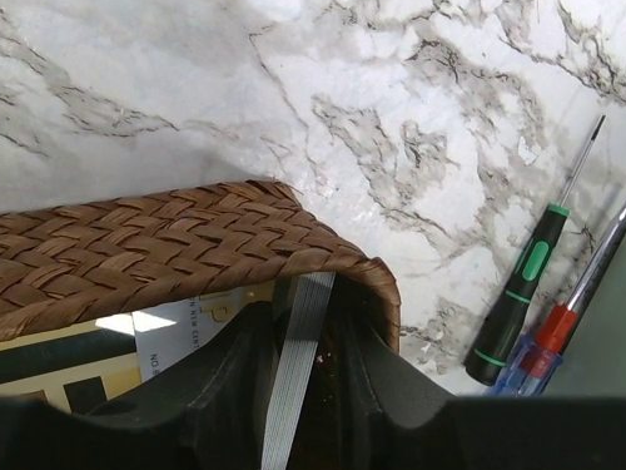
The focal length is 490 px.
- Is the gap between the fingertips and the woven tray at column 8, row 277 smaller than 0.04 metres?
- No.
